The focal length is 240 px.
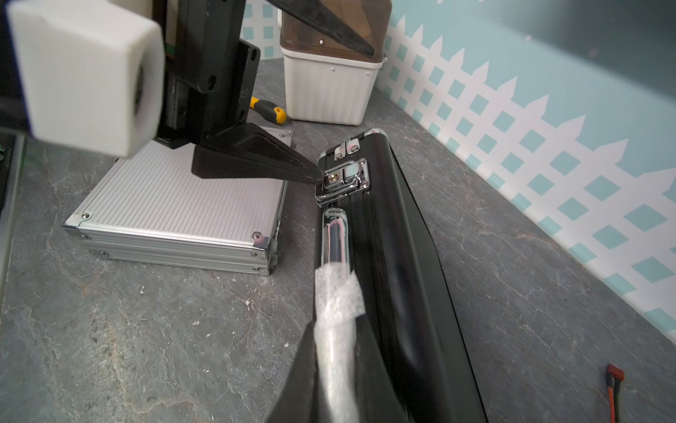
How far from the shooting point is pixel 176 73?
0.115 metres

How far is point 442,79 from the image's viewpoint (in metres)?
0.547

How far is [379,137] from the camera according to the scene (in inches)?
7.23

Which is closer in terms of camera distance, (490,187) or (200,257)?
(200,257)

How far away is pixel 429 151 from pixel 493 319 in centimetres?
32.3

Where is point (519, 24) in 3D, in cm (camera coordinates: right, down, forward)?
(31.0, -29.8, 40.9)

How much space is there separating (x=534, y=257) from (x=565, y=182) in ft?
0.467

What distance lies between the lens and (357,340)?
0.263 ft

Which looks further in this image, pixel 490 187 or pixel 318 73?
pixel 490 187

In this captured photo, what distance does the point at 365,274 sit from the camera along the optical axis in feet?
0.408

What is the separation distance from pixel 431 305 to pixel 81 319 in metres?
0.343

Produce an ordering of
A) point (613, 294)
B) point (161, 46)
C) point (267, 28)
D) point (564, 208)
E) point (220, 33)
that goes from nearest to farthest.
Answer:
point (161, 46) < point (220, 33) < point (613, 294) < point (564, 208) < point (267, 28)

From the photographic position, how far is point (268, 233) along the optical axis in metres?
0.271

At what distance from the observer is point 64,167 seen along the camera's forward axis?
0.344 metres

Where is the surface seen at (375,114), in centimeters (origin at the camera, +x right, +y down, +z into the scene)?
(8.9, -21.9, 57.6)

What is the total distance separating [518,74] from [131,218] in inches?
24.46

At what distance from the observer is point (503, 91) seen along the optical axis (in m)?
0.458

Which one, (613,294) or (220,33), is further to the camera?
(613,294)

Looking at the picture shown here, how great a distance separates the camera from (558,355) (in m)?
0.313

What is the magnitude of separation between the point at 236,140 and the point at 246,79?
0.043 meters

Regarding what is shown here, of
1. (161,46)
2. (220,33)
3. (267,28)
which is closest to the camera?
(161,46)

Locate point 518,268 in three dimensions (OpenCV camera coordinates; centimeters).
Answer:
(27.9, 8.1, 38.1)

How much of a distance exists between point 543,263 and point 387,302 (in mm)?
420
